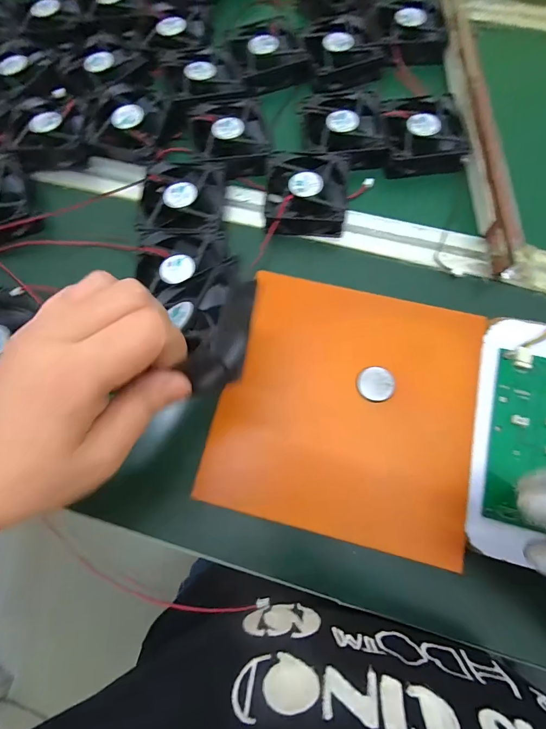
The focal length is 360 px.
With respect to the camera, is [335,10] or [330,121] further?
[335,10]

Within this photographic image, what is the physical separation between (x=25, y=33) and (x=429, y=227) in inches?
20.25

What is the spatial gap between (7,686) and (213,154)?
1.27m

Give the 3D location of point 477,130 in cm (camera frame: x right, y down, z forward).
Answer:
(20.5, -23.4, 36.2)

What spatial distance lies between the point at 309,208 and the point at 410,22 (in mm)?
272

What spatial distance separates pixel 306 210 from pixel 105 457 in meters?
0.29

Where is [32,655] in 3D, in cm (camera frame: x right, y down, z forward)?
(-58.9, 71.3, 88.8)

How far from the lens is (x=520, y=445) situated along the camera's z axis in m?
0.28

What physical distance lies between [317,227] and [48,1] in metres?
0.45

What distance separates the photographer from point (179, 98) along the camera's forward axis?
38.5 centimetres

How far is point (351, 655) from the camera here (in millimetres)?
196

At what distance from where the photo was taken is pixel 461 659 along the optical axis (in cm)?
21.4

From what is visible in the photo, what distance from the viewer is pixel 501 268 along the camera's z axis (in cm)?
33.0

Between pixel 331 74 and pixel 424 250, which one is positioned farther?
pixel 331 74

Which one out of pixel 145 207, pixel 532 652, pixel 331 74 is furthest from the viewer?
pixel 331 74

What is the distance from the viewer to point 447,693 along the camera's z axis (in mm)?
185

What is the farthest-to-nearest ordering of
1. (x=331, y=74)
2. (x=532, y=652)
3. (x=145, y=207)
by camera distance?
(x=331, y=74)
(x=145, y=207)
(x=532, y=652)

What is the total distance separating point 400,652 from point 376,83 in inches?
20.61

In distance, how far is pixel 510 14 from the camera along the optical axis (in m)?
0.43

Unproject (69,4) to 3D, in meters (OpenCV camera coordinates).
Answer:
(-0.248, -0.440, 0.442)

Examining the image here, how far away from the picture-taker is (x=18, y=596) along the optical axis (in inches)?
36.20

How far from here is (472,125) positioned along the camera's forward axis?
0.36m

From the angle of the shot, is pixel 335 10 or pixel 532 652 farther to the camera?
pixel 335 10
